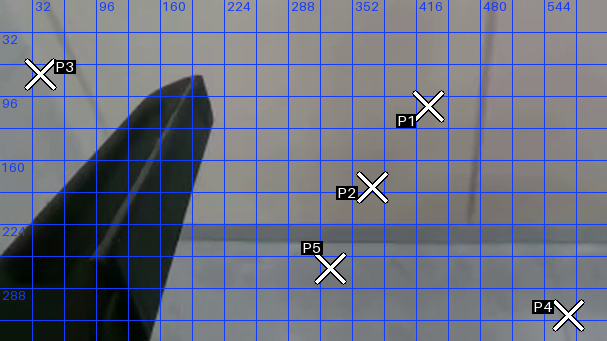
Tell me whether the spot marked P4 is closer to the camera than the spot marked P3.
no
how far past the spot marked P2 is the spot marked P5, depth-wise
13.9 cm
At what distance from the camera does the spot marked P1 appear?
54.8 cm
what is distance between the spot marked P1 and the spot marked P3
35.0 cm
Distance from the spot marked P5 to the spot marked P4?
29.0 cm
